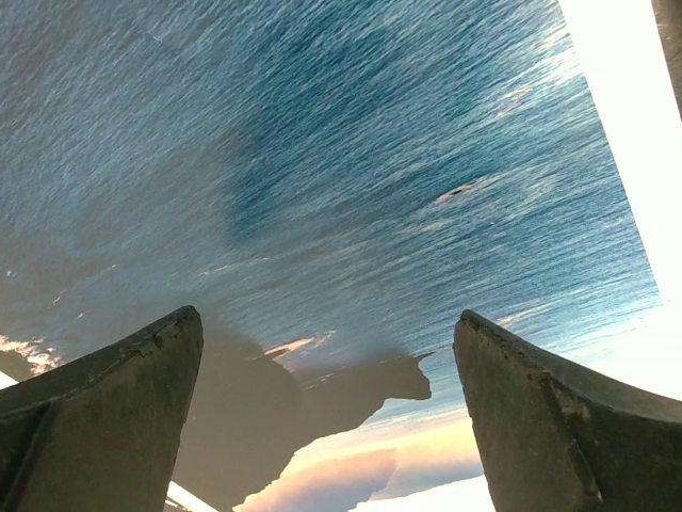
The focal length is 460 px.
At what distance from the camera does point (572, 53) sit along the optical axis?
112 mm

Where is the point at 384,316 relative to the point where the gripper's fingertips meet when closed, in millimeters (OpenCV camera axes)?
(21, 3, 23)

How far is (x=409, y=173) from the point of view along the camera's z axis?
135 mm

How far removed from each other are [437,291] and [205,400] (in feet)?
0.413

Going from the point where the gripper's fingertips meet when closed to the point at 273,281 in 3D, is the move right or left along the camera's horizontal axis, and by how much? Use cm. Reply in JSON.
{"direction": "left", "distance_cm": 2.0}

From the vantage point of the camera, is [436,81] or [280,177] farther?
[280,177]

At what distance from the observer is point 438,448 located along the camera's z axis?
0.223m

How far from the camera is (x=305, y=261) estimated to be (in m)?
0.159

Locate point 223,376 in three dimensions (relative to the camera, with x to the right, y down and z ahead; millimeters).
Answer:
(-52, 53, 204)

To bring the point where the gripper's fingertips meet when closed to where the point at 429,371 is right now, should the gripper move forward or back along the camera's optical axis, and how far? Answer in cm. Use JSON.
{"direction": "forward", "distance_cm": 3.9}

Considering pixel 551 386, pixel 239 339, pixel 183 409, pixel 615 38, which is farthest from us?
pixel 239 339

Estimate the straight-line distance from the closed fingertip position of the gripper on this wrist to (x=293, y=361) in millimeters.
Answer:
52

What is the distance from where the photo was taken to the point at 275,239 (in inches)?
6.08

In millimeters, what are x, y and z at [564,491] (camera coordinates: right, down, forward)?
(38, 40, 79)

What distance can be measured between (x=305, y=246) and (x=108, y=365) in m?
0.076

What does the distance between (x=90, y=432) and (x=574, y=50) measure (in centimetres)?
13.3

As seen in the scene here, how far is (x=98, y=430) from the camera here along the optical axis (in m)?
0.083

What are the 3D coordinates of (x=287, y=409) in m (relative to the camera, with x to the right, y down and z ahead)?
(-0.025, 0.072, 0.215)

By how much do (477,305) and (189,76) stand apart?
119mm

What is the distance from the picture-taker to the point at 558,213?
0.455ft

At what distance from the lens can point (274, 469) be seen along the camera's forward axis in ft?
0.828

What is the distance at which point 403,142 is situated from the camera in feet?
0.425

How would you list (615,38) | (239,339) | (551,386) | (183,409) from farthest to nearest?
(239,339) → (183,409) → (615,38) → (551,386)

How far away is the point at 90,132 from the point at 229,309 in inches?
3.06

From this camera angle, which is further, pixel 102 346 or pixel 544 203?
pixel 102 346

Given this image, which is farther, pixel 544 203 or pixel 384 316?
pixel 384 316

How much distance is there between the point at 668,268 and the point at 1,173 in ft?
0.714
